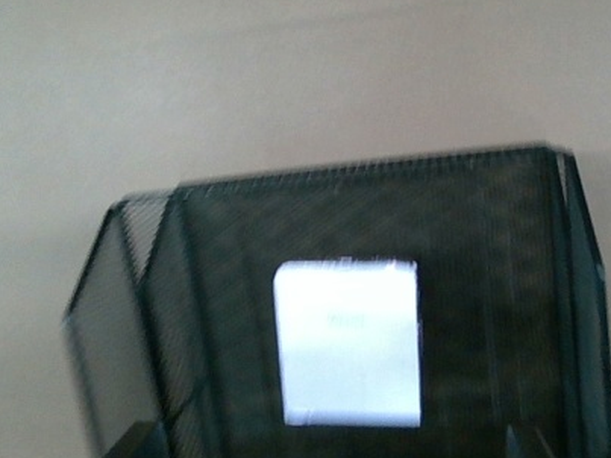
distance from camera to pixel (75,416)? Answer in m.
0.448 m
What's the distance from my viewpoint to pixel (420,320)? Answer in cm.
37.5 cm
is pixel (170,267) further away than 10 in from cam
Yes
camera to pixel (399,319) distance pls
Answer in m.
0.300 m
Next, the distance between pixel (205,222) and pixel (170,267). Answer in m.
0.038 m
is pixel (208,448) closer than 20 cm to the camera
No
